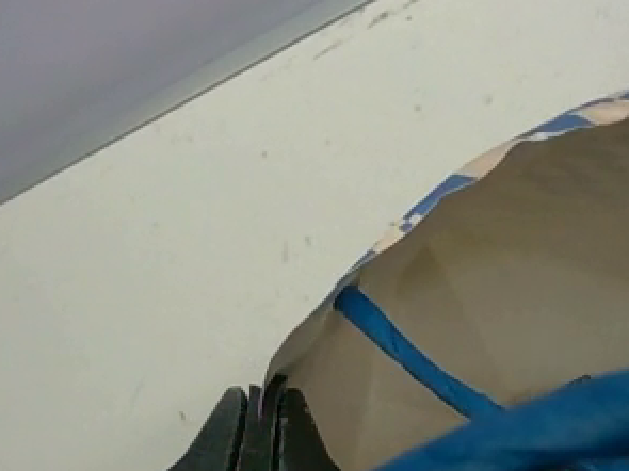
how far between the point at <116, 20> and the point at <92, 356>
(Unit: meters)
Straight-line distance, the point at <116, 20> to the point at <92, 356>: 0.234 meters.
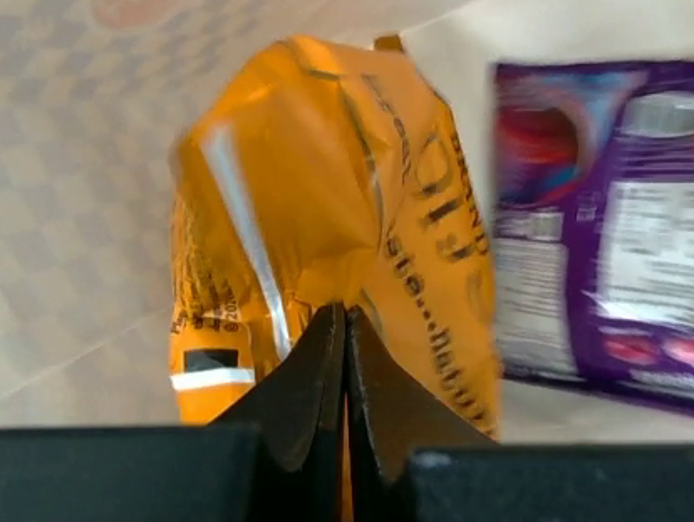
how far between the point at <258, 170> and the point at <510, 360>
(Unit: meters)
Straight-line distance, the point at <258, 170> to the point at <510, 360>: 0.228 meters.
